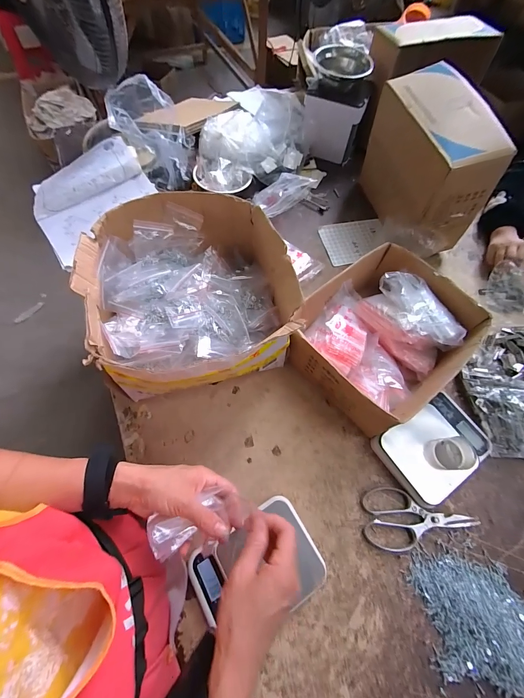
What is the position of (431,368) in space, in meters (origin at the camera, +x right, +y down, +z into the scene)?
(0.358, 0.041, 0.621)

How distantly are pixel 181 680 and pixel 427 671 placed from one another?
0.40 m

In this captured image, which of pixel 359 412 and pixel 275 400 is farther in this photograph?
pixel 275 400

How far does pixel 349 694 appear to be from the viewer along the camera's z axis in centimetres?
42.8

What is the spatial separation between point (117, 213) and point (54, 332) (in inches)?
68.25

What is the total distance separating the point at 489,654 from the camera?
0.43 m

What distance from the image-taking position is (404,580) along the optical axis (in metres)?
0.48

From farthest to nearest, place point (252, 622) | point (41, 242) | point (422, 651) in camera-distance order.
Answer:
point (41, 242) → point (422, 651) → point (252, 622)

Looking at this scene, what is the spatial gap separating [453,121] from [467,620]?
896 millimetres

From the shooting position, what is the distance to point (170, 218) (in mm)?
551

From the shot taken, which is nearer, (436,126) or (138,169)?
(436,126)

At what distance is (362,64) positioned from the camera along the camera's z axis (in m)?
0.83

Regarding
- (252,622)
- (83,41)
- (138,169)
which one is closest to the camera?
(252,622)

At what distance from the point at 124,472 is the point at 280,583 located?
21.0 centimetres

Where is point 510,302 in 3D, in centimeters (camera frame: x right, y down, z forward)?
(61.7, -11.6, 72.6)

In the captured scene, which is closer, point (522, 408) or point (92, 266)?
point (92, 266)

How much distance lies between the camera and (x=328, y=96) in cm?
83.2

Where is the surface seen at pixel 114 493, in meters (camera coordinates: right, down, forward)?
(-0.171, 0.167, 0.339)

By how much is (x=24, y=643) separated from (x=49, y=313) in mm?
2098

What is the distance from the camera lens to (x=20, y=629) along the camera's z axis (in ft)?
0.63

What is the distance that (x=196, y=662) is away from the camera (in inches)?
11.33

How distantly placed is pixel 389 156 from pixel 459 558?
91.0 cm

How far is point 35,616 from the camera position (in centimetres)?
20.9
